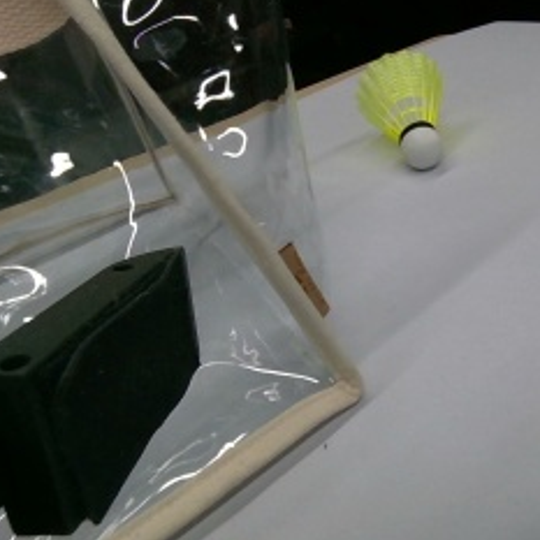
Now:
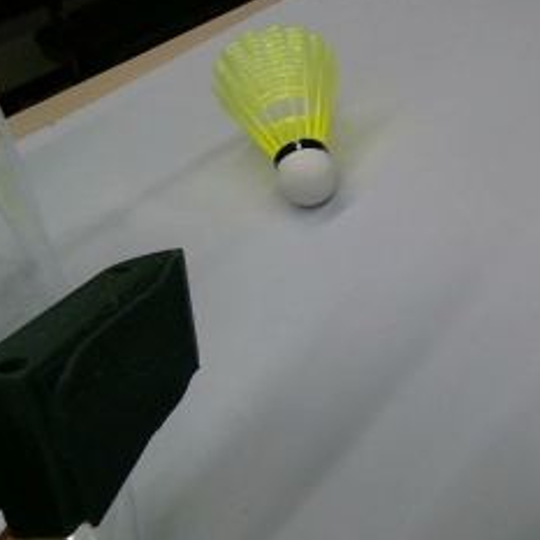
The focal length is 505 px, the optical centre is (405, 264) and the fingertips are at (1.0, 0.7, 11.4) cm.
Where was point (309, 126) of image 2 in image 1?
[425, 113]
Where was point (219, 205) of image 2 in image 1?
[354, 170]
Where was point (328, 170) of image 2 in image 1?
[437, 143]
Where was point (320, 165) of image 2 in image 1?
[432, 139]
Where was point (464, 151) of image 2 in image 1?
[537, 139]
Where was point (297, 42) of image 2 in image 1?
[419, 62]
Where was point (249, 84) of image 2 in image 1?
[385, 87]
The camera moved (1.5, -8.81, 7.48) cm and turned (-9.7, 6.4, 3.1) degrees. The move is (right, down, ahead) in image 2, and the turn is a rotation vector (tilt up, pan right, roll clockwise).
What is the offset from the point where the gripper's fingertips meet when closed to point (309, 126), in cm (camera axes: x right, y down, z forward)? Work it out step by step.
Same point in image 1: (425, 113)
Lens distortion: small
Corrected for the turn = (425, 113) rotated by (9.7, -6.4, -3.1) degrees = (357, 14)
Disparity in y = 14 - 126 = -112 px
Pixels from centre = 14 - 264 = -250 px
Depth = (focal length × move down - pixels from centre × move ahead) / disparity = (505 × (-8.81) - (-250) × 7.48) / (-112) = (-4449.05 - (-1870)) / (-112) = -2579.05 / (-112) = 23.0 cm
Right of the camera = (x - centre x) × depth / focal length = (309 - 405) × 23.0 / 505 = -4.4 cm
Down from the camera = (y - centre y) × depth / focal length = (126 - 264) × 23.0 / 505 = -6.3 cm
Offset = (right, down, depth) - fingertips = (-4.4, -6.3, 23.0) - (1.0, 0.7, 11.4) = (-5.4, -7.0, 11.6) cm
Would closing now pinch that exact spot? no
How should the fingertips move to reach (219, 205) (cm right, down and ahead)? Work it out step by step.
Same point in image 1: (354, 170)
Lens distortion: small
Corrected for the turn = (354, 170) rotated by (9.7, -6.4, -3.1) degrees = (284, 80)
Disparity in y = 80 - 205 = -125 px
Pixels from centre = 80 - 264 = -184 px
Depth = (focal length × move down - pixels from centre × move ahead) / disparity = (505 × (-8.81) - (-184) × 7.48) / (-125) = (-4449.05 - (-1376.32)) / (-125) = -3072.73 / (-125) = 24.6 cm
Right of the camera = (x - centre x) × depth / focal length = (219 - 405) × 24.6 / 505 = -9.1 cm
Down from the camera = (y - centre y) × depth / focal length = (205 - 264) × 24.6 / 505 = -2.9 cm
Offset = (right, down, depth) - fingertips = (-9.1, -2.9, 24.6) - (1.0, 0.7, 11.4) = (-10.1, -3.6, 13.2) cm
Would closing now pinch that exact spot? no
